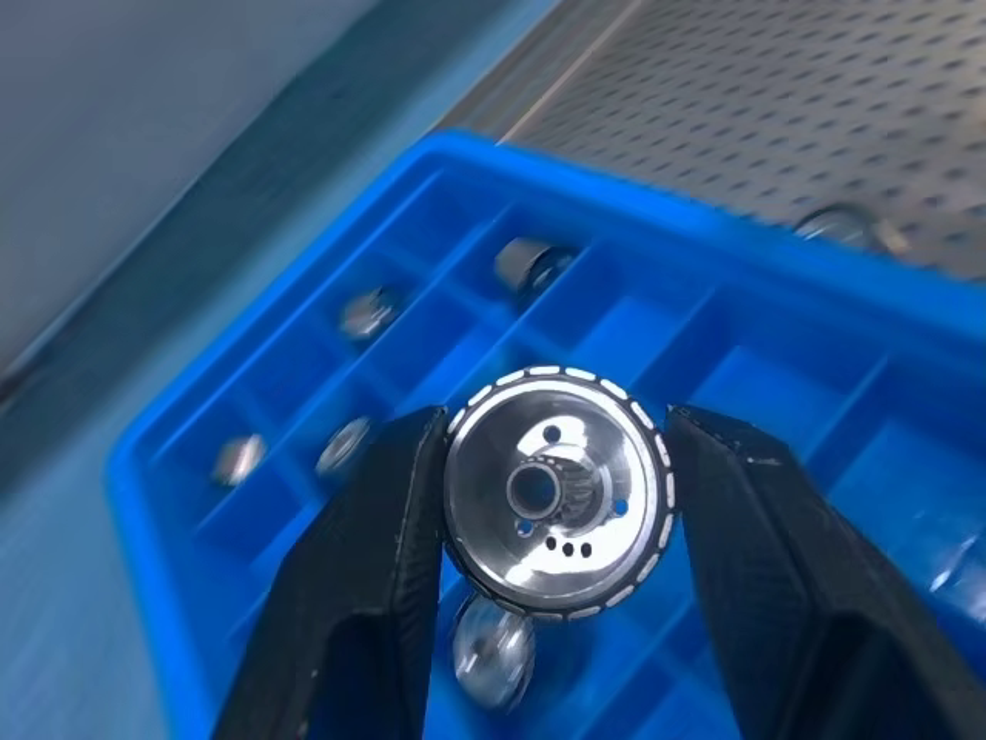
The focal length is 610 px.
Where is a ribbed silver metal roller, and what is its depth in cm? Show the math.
Pixel: (560, 478)
Endpoints: (560, 367), (560, 618)
Span in pixels = 618 - 367 = 251 px
True span ≈ 4.0 cm
Distance from the camera = focal length · true span / span in pixels = 610 · 4.0 / 251 = 9.7 cm
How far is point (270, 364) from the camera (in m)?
0.306
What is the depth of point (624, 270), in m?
0.246
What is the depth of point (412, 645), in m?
0.068
